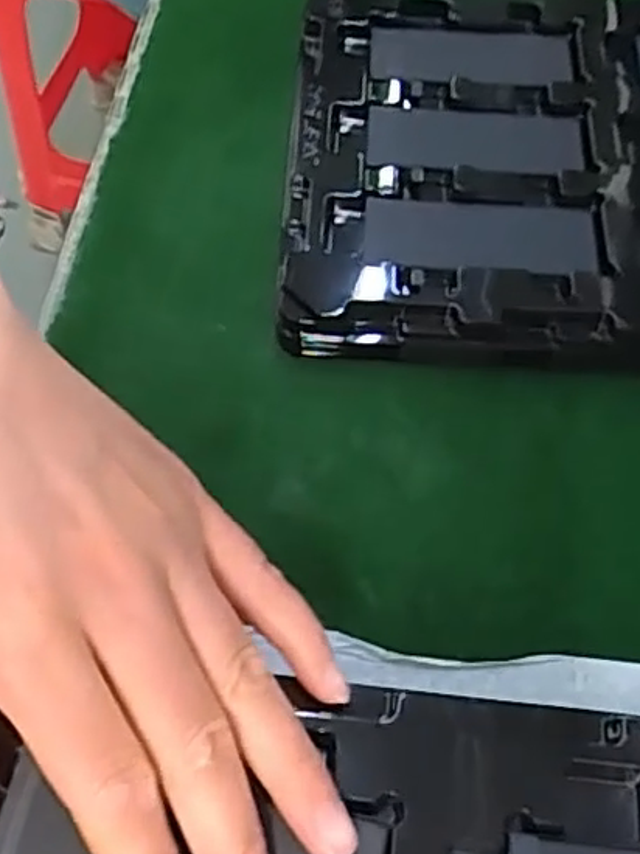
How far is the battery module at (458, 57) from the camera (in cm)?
44.6
